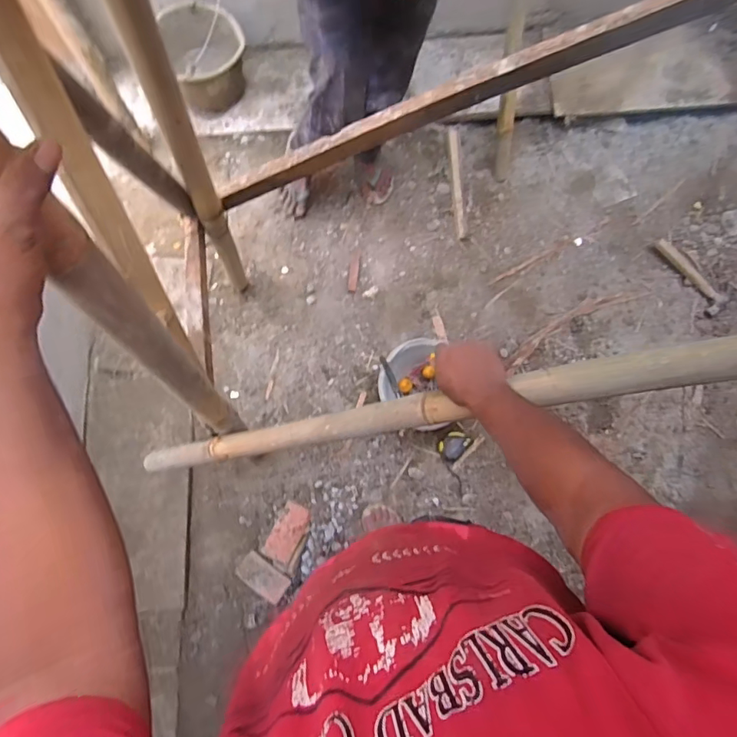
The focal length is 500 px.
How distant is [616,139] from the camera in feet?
5.63

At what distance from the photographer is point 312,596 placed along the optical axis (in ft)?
1.53

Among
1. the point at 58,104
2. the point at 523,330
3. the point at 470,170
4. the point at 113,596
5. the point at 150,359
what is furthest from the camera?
the point at 470,170

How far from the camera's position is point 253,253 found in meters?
1.66

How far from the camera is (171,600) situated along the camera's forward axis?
134.7cm

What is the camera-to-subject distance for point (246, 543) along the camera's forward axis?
55.93 inches

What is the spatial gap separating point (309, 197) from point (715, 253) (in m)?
1.34

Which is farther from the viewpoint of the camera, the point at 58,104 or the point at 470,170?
the point at 470,170

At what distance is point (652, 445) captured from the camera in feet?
4.80

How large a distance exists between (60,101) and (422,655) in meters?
0.59

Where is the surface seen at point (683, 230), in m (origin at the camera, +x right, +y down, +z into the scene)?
(1.047, -0.458, 1.653)

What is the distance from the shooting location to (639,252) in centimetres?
160.6

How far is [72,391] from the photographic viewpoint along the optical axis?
4.755 ft

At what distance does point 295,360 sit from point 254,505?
45.1cm

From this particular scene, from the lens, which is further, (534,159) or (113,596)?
(534,159)

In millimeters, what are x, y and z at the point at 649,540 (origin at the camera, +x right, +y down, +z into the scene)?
(209, 128, 368)

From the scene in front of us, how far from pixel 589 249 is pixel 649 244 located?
0.18 meters

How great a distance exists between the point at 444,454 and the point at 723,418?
0.86 metres

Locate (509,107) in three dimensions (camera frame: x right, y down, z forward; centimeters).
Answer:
(44.1, -81.5, 156.4)

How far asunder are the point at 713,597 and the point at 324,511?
4.040ft

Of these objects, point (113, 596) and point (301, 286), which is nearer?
point (113, 596)

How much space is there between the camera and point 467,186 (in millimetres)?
1690

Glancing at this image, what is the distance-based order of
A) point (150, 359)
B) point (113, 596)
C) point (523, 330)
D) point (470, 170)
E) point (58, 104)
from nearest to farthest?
point (113, 596) → point (58, 104) → point (150, 359) → point (523, 330) → point (470, 170)
